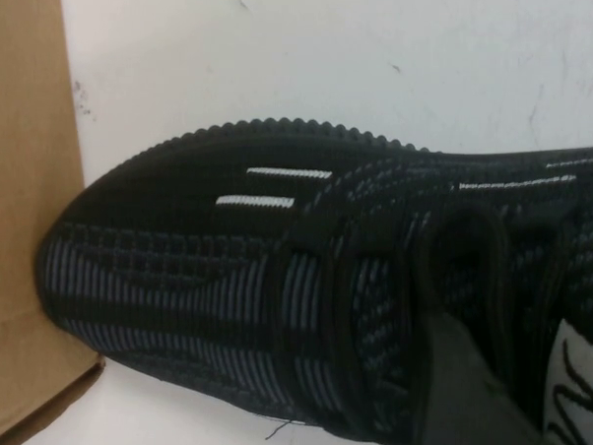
The z-distance from the camera to pixel 146,134 is 22.4 cm.
From the lens, pixel 382,110 is about 20.4 cm away.
Pixel 122,389 lies at roughly 25.2 cm from the camera.
